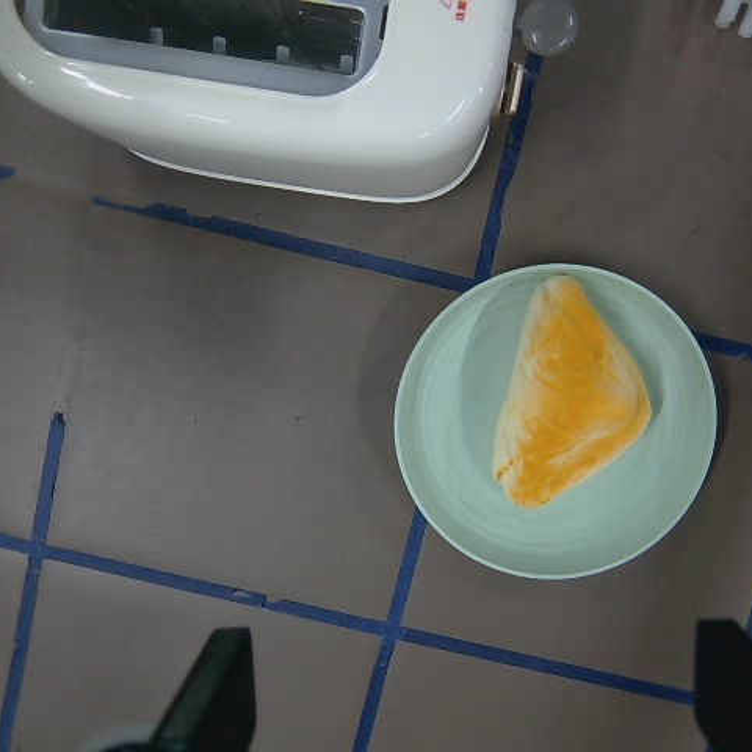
Which way, and how far, should the hand shift sideways to be centered on the knob at pixel <547, 24> in centimetres? Don't use digits.
right four centimetres

How far should the end effector advance along its axis to be level with the toaster at pixel <249, 77> in centimetres? Don't use digits.
fifteen centimetres

Where do I need to move, side to side and up and down, to be pointing at the toaster at pixel <249, 77> in centimetres? Don't use digits.
left eight centimetres; up seventeen centimetres

